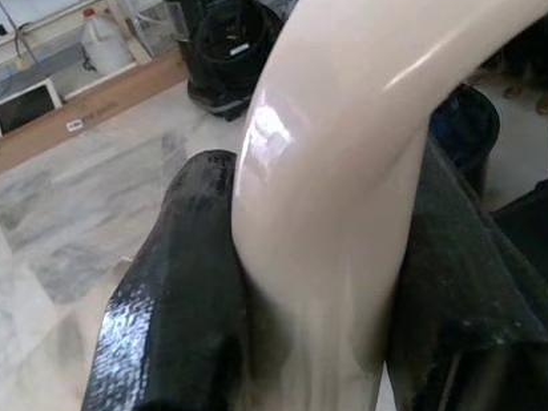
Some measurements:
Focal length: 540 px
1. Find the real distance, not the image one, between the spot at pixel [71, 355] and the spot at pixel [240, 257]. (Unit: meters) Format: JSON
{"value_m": 1.101}
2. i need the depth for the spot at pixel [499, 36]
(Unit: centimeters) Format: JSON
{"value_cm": 7.8}
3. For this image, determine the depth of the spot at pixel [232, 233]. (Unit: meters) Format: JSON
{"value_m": 0.069}
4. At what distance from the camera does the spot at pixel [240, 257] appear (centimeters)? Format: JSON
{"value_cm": 6.8}
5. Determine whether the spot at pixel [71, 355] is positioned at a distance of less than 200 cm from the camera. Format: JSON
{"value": true}
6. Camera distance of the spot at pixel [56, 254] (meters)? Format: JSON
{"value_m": 1.295}
